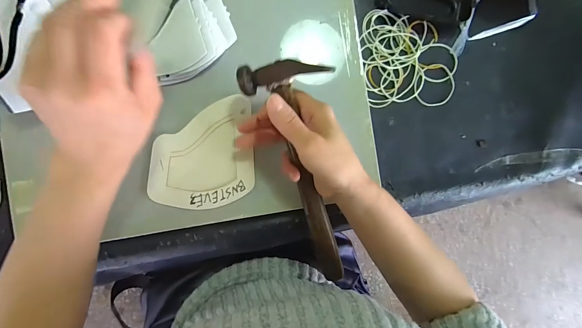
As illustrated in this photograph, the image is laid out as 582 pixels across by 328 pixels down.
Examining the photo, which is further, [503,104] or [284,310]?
[503,104]

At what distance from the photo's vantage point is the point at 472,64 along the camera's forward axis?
1.269 ft

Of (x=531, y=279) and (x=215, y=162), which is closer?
(x=215, y=162)

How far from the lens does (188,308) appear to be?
1.297 feet

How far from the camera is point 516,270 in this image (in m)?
1.207

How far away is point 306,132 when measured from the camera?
0.820 ft

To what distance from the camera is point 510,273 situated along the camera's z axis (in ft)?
3.948

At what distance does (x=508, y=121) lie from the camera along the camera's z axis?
38.9cm

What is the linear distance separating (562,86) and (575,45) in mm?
51

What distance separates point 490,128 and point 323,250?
0.915 ft

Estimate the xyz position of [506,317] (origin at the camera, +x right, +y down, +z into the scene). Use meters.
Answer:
(0.901, 0.639, 1.217)

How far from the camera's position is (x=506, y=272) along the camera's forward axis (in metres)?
1.200

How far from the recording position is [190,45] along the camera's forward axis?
1.017 feet

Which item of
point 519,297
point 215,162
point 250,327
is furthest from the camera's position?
point 519,297

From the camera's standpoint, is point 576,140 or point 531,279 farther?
point 531,279

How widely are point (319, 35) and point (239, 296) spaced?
1.048 ft

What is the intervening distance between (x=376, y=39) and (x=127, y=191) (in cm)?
34.4

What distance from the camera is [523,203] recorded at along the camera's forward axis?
1.187m

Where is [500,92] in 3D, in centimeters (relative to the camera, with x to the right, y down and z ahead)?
(28.0, -9.5, 38.8)

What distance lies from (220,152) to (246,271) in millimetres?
181

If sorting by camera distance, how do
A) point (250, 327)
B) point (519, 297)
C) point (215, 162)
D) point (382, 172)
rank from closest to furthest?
1. point (250, 327)
2. point (215, 162)
3. point (382, 172)
4. point (519, 297)

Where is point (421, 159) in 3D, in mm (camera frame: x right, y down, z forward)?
(168, -5, 374)

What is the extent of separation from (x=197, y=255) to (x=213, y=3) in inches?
11.78
